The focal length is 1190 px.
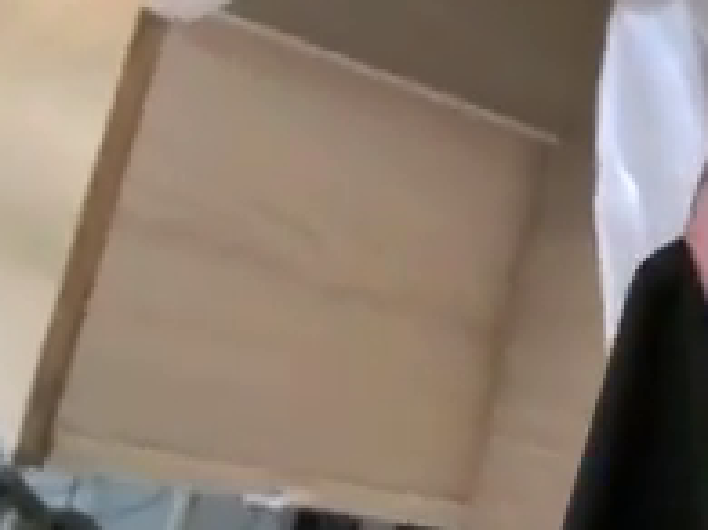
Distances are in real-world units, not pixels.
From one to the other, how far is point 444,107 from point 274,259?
140 mm

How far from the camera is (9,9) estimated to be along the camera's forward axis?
1.23 metres

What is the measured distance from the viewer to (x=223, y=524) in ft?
9.95

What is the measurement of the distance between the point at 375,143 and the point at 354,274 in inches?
3.15

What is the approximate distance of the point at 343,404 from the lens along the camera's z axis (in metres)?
0.76

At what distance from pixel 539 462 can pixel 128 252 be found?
0.839ft

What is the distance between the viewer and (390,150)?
74.5cm

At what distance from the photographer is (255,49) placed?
2.333ft

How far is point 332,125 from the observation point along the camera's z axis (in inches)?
28.76

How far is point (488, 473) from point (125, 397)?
21.4cm

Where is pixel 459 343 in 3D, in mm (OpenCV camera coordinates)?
(69, 50, 775)

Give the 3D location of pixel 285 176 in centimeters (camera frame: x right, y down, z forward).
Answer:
(-3.6, -5.1, 72.6)

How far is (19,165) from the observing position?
913 mm

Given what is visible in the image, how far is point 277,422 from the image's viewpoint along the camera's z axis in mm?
743

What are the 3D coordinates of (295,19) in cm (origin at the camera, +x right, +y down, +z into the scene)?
(-2.7, -13.3, 68.5)

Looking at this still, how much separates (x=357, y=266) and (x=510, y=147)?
0.12 m

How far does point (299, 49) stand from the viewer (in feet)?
2.34

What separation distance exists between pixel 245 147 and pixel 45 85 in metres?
0.25
